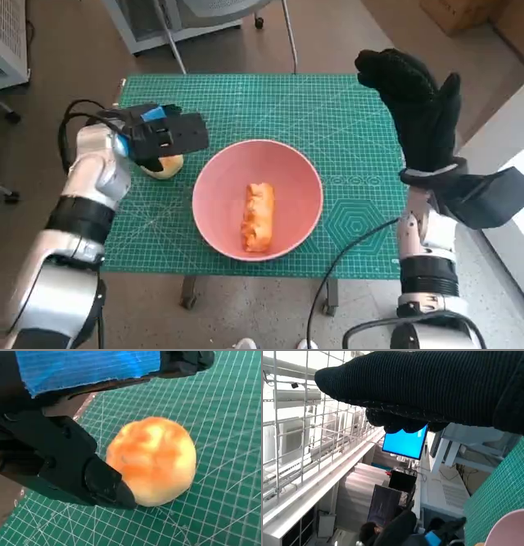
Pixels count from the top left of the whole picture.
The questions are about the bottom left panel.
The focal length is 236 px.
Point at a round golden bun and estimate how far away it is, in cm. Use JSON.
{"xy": [153, 459], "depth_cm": 17.5}
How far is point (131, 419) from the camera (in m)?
0.269
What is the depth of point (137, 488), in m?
0.173
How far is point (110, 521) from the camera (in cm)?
20.2
